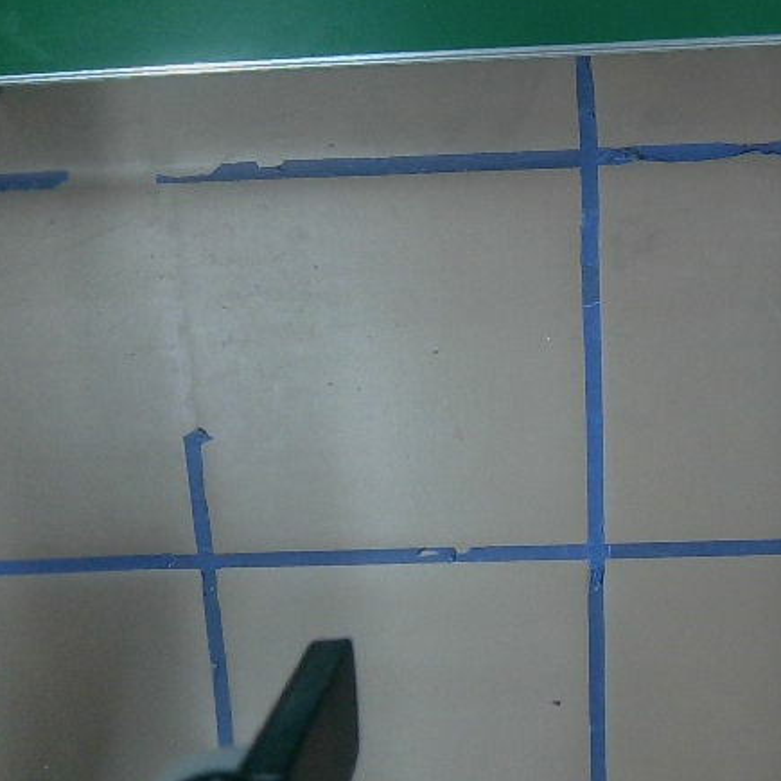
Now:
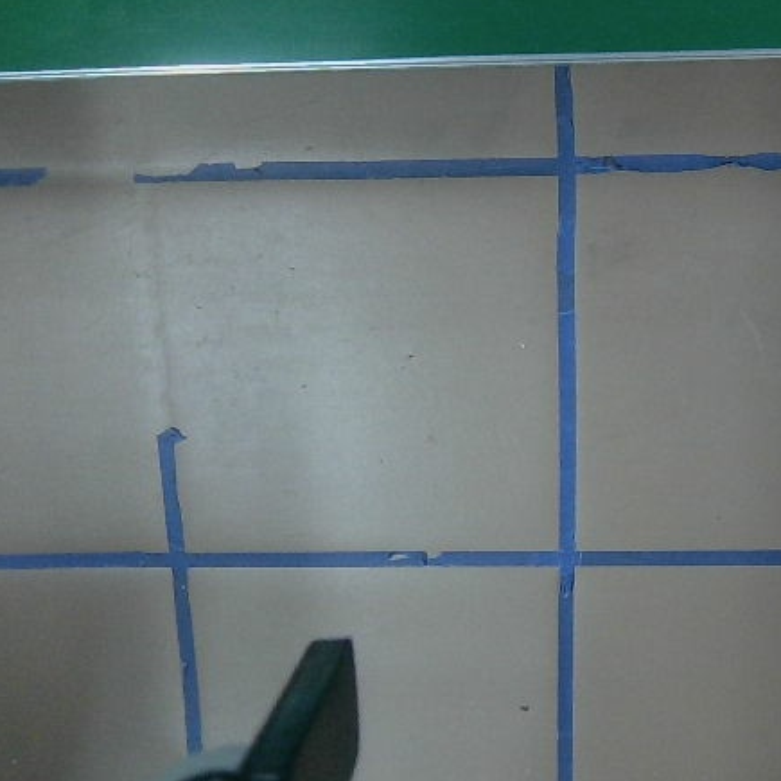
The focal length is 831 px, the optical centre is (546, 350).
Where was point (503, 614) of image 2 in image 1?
[533, 609]
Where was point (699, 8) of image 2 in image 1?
out of view
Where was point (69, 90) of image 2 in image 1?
[90, 93]
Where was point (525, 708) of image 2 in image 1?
[557, 703]
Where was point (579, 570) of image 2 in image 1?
[608, 562]
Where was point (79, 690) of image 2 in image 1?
[110, 693]
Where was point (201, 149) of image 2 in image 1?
[224, 149]
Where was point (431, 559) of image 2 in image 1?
[460, 555]
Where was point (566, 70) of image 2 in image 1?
[587, 61]
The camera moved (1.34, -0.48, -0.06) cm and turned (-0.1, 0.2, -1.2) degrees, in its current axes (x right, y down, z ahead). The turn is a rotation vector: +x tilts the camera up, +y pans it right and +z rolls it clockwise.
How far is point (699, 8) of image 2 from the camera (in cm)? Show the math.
Same point in image 1: out of view, so can't triangulate
Estimated depth ≈ 39.1 cm
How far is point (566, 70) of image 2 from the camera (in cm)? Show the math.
Same point in image 1: (587, 61)
Lens distortion: small
Corrected for the turn = (587, 61) rotated by (0.1, -0.2, 1.2) degrees = (590, 60)
Parallax in x = 590 - 566 = 24 px
Pixels from centre = 590 - 546 = 44 px
Depth = (focal length * move right - pixels from centre * move ahead) / parallax = (831 * 1.34 - 44 * (-0.06)) / 24 = (1113.54 - (-2.64)) / 24 = 1116.18 / 24 = 46.5 cm
